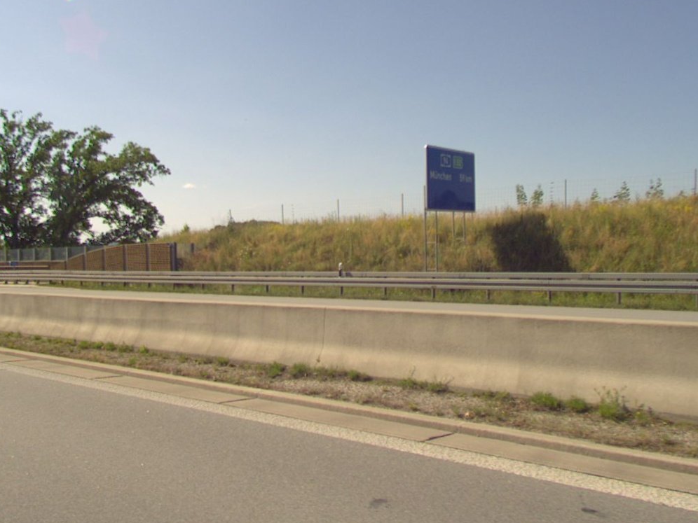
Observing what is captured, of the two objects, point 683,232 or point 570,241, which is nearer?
point 683,232

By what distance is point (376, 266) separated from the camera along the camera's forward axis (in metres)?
29.5

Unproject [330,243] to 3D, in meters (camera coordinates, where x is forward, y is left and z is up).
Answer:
(33.11, 0.91, 0.80)

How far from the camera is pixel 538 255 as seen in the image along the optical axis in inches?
1020

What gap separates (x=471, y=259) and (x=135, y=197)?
50215mm

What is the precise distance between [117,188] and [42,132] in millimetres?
13138

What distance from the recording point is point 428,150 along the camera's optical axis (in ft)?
85.8

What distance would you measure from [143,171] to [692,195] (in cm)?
5395

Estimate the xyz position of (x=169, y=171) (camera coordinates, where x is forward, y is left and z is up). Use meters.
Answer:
(68.25, 17.84, 8.62)

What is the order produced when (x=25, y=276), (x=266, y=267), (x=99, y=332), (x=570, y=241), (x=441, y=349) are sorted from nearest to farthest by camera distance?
(x=441, y=349) → (x=99, y=332) → (x=570, y=241) → (x=266, y=267) → (x=25, y=276)

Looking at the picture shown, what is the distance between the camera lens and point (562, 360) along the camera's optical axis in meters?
6.71

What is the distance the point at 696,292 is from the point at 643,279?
4.22 m

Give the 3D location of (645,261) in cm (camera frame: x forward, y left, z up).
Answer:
(2291, -940, 1)

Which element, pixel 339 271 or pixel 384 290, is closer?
pixel 339 271

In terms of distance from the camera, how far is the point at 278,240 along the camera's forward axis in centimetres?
3544

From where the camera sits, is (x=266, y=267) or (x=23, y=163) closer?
(x=266, y=267)

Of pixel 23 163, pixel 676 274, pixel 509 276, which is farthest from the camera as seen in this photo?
pixel 23 163

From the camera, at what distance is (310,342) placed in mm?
8639

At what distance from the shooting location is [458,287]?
895 inches

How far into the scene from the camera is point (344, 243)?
32.0 m

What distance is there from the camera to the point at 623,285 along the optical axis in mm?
19682

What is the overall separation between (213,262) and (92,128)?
1734 inches

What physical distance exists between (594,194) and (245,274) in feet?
52.5
